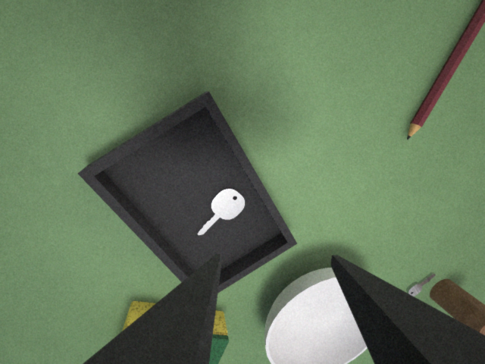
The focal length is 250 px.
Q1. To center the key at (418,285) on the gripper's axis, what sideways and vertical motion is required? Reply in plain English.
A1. Shift 0.206 m right and 0.143 m down.

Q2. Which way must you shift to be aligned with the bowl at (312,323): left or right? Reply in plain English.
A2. Right, as far as I can tell.

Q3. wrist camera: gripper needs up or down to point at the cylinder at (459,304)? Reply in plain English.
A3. Shift down.

